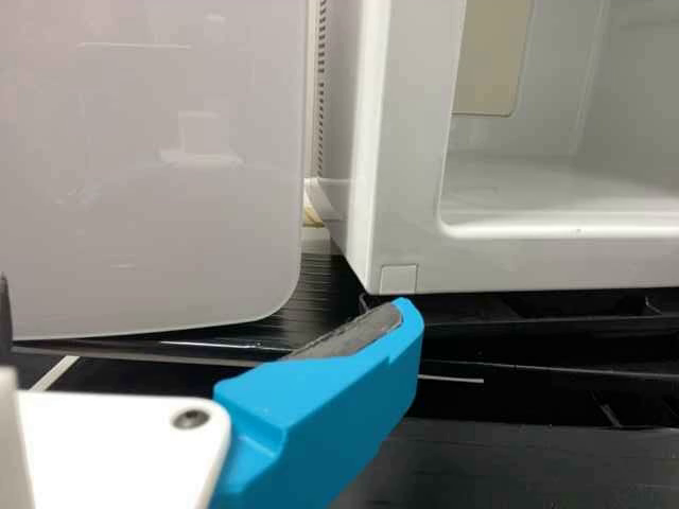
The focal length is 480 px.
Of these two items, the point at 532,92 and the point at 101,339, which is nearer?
the point at 101,339

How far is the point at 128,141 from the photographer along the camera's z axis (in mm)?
235

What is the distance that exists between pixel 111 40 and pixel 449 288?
202 millimetres

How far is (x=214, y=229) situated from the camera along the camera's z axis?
0.25 metres

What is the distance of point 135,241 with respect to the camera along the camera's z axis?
254 mm

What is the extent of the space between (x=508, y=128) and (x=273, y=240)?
35.6cm

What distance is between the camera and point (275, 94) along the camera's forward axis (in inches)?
9.01

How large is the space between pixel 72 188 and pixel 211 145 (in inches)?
2.93

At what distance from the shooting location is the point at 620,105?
450mm

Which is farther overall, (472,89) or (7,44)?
(472,89)

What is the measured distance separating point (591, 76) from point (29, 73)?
48.8cm

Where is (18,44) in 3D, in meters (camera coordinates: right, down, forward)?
(-0.146, -0.096, 0.217)

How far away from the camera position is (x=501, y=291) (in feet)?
0.85

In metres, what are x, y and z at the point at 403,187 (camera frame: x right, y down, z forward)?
(0.032, -0.033, 0.234)

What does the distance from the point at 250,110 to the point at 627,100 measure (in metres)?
0.38

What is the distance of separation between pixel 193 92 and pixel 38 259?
4.89 inches

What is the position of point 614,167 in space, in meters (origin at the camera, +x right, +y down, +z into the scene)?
(0.259, -0.082, 0.452)

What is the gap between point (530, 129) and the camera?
20.16 inches

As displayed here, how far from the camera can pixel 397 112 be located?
22.1 centimetres

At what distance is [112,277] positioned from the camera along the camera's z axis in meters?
0.26

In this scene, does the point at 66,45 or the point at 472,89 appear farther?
the point at 472,89
